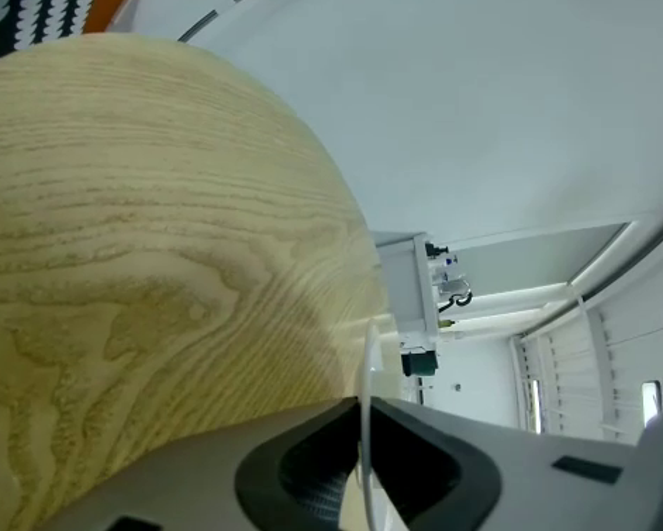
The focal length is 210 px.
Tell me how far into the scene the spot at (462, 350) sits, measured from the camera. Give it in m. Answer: approx. 3.77 metres
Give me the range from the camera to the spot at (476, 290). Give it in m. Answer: approx. 1.80 metres
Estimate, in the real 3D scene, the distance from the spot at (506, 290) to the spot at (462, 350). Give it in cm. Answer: approx. 272 centimetres
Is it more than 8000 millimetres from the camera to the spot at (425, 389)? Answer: no
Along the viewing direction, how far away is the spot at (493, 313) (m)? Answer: approx. 2.21 metres
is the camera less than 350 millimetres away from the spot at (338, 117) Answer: no
